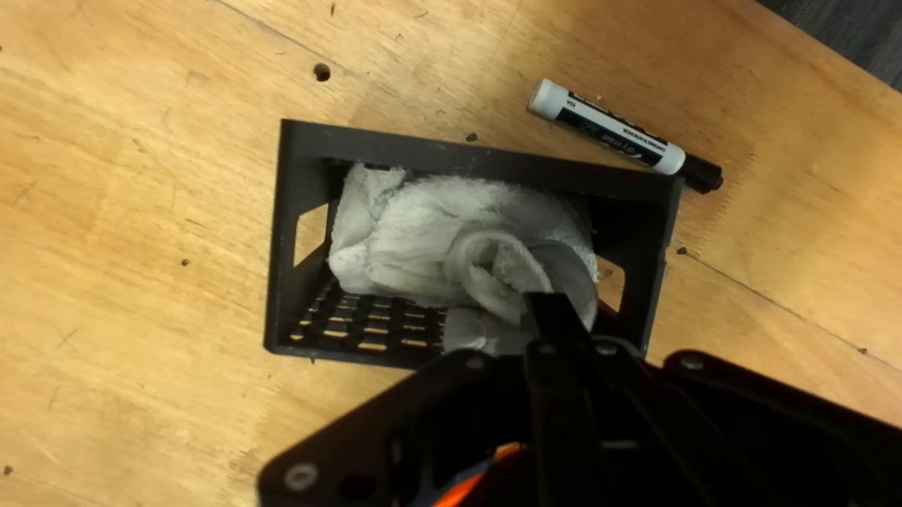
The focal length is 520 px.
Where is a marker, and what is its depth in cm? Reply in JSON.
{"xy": [555, 103], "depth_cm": 27.9}
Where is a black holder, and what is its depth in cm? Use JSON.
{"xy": [327, 322], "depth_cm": 20.5}
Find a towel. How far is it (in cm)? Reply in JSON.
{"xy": [452, 241], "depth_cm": 20.1}
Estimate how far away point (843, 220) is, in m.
0.32
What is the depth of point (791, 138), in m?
0.31
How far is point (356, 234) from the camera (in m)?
0.24
